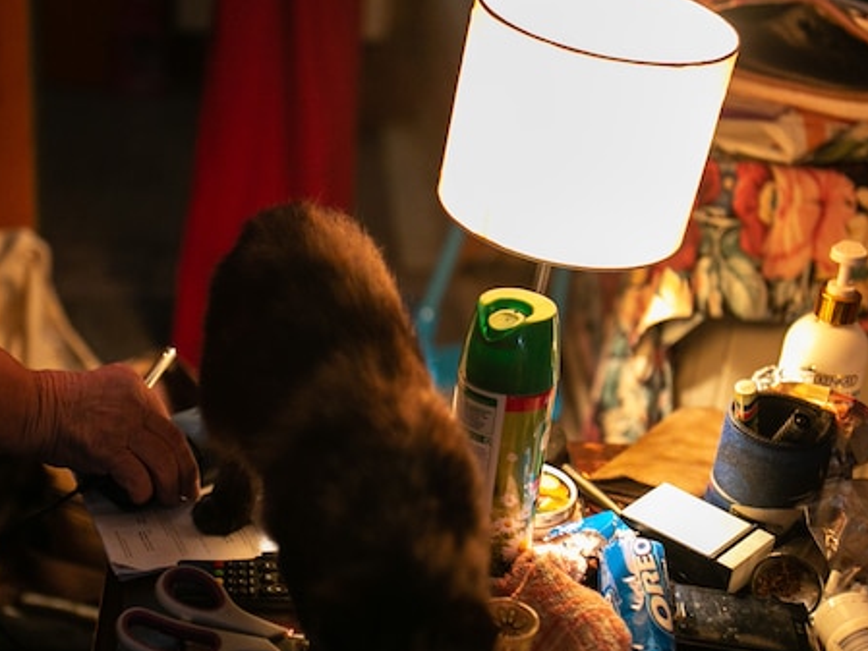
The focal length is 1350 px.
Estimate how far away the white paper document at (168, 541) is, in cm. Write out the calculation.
Edge pixels: (96, 532), (276, 549)
Actual size ~ 16.6 cm
Size in the image = sqrt((276 - 96)**2 + (549 - 532)**2) = 181 px
Depth = focal length * actual size / size in the image = 1350 * 16.6 / 181 = 123.8 cm
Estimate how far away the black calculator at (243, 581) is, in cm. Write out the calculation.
Edge pixels: (184, 562), (274, 552)
Actual size ~ 8.0 cm
Size in the image = sqrt((274 - 184)**2 + (562 - 552)**2) = 91 px
Depth = focal length * actual size / size in the image = 1350 * 8.0 / 91 = 118.7 cm
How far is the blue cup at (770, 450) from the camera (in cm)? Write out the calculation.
Edge pixels: (787, 394), (757, 522)
Actual size ~ 12.5 cm
Size in the image = sqrt((787 - 757)**2 + (522 - 394)**2) = 131 px
Depth = focal length * actual size / size in the image = 1350 * 12.5 / 131 = 128.8 cm
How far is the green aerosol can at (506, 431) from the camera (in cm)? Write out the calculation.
Edge pixels: (540, 294), (494, 575)
Actual size ~ 25.3 cm
Size in the image = sqrt((540 - 494)**2 + (575 - 294)**2) = 285 px
Depth = focal length * actual size / size in the image = 1350 * 25.3 / 285 = 119.8 cm
